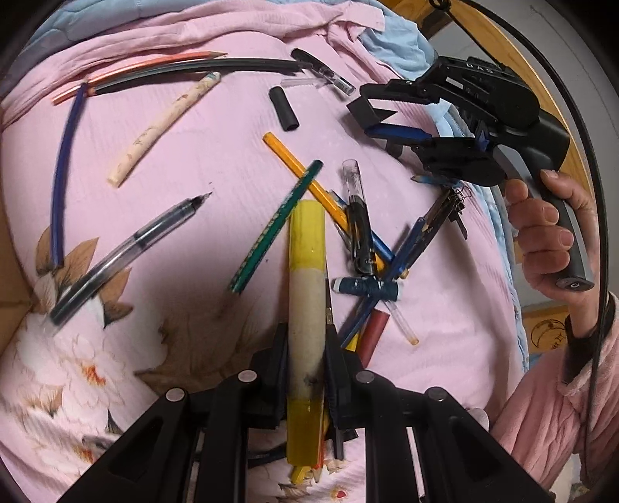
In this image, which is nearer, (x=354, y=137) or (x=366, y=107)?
(x=366, y=107)

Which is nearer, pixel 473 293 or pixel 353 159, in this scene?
pixel 353 159

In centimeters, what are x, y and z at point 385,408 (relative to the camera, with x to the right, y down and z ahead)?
(2.5, 4.4, 6.2)

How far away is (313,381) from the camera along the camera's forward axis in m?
0.102

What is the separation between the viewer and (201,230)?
4.50 inches

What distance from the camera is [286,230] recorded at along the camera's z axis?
13.7 cm

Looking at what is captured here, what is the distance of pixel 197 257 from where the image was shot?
0.111 metres

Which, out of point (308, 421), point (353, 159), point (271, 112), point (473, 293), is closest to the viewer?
point (308, 421)

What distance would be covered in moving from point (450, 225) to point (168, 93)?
29.4 centimetres

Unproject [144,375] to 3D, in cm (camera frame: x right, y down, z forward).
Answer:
(-7.7, 5.2, 8.6)

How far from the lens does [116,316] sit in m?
0.086

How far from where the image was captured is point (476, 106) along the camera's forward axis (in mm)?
108

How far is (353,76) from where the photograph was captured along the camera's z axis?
210 millimetres

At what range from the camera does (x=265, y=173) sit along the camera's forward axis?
13.7 cm

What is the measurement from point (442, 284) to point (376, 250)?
0.292 ft

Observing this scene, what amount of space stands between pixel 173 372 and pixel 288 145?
0.155 metres

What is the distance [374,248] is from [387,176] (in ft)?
0.259

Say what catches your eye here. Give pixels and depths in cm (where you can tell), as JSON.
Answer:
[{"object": "long black tube", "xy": [193, 69]}, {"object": "green pencil", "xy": [274, 228], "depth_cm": 12.7}, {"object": "orange pencil", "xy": [285, 154], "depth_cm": 14.2}, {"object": "yellow-and-cream marker", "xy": [307, 247], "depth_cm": 12.2}, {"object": "pink blanket", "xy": [217, 163], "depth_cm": 12.4}, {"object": "cream pencil", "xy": [162, 124], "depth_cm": 10.7}]
